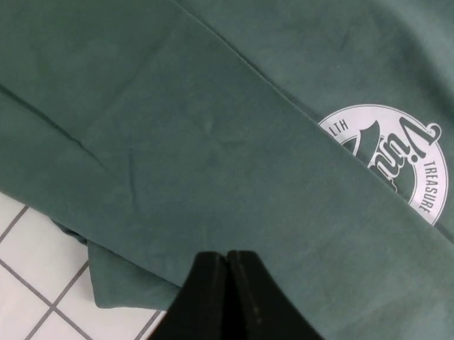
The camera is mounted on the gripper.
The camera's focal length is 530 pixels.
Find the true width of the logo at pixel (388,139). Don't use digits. thirty-eight millimetres
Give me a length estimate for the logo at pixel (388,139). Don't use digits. sixty-seven millimetres
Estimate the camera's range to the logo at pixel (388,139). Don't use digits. two hundred ninety-eight millimetres
